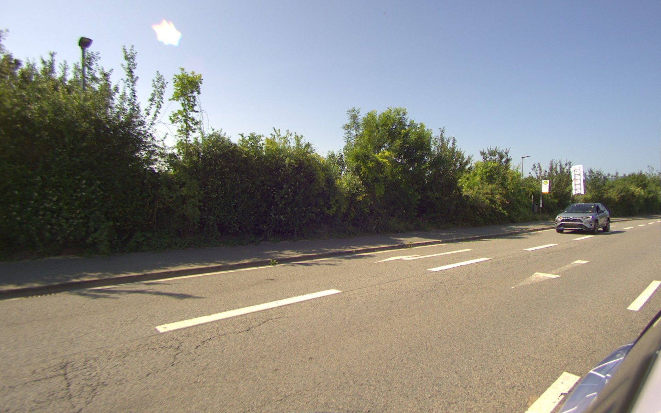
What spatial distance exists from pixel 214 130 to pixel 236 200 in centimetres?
220

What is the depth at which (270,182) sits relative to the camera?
1166cm

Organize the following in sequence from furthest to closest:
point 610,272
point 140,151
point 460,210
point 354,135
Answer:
point 460,210
point 354,135
point 140,151
point 610,272

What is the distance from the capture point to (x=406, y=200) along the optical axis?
1720 cm

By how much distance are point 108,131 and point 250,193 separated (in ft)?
13.9

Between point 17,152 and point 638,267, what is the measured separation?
1480cm

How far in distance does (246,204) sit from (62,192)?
473 centimetres

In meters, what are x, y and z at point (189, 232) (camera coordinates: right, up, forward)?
(-4.14, -0.88, 10.35)

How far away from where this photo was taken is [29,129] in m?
7.83

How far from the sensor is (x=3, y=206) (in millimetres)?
7406

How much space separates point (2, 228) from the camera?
7.54 metres

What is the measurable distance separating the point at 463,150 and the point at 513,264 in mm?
13725

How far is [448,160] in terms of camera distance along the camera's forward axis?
16.8 meters

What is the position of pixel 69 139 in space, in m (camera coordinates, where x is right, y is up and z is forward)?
(-6.11, 1.43, 8.13)

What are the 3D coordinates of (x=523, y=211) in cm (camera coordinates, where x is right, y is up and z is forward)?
(1514, -69, 2626)

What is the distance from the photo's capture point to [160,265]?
7666 millimetres

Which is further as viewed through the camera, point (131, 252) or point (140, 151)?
point (140, 151)

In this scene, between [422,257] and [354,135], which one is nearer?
[422,257]

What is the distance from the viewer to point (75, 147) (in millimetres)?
8236

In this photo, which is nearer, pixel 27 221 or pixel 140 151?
pixel 27 221

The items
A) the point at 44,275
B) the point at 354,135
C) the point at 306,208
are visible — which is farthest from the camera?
the point at 354,135

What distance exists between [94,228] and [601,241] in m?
18.1

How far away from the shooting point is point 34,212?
25.3 feet
